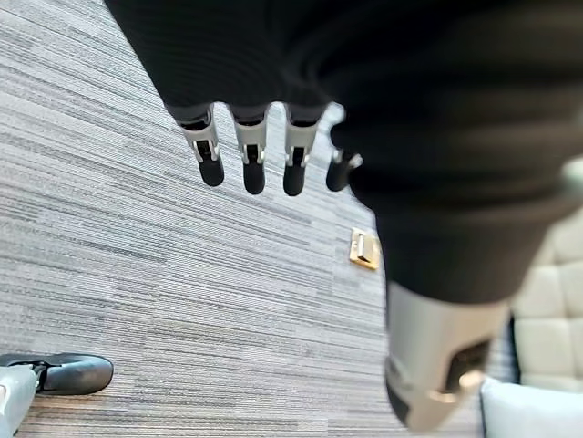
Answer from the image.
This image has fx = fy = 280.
Order pixel (137, 20) and pixel (46, 348) by distance to the camera: which is closest?
[A] pixel (137, 20)
[B] pixel (46, 348)
A
what is distance between pixel (174, 74) and pixel (46, 348)
[A] 63.2 cm
[B] 28.9 cm
A
distance from camera to pixel (484, 407)?
[A] 414.4 cm
[B] 204.1 cm
[C] 100.5 cm
[D] 841.6 cm
C
Compute the norm of the vector from pixel (137, 20) to pixel (143, 114).
[A] 686.6 cm
[B] 154.2 cm
[C] 325.4 cm
[D] 73.1 cm
D
